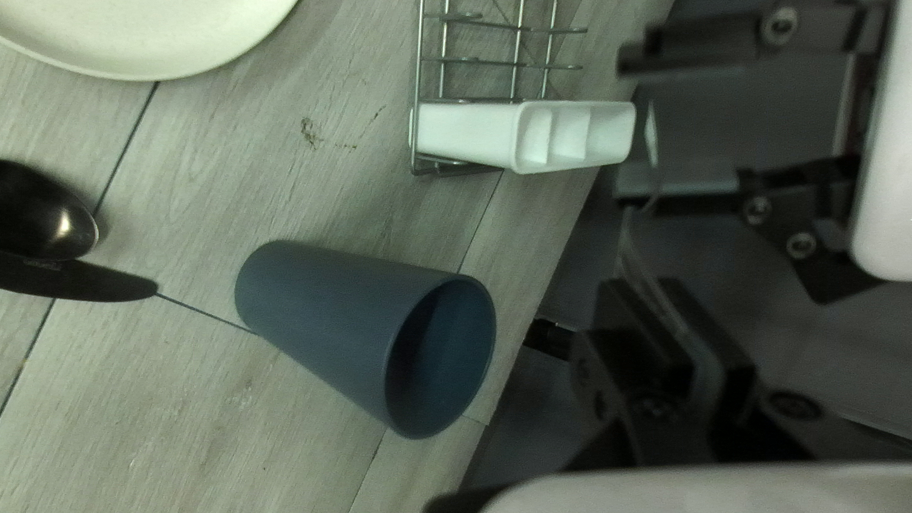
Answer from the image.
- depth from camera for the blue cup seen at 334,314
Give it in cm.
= 32.2
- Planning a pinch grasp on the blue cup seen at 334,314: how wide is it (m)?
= 0.073
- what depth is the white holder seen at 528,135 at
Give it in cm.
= 41.0
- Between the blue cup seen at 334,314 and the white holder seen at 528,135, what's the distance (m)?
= 0.185
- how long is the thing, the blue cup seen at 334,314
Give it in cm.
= 15.6
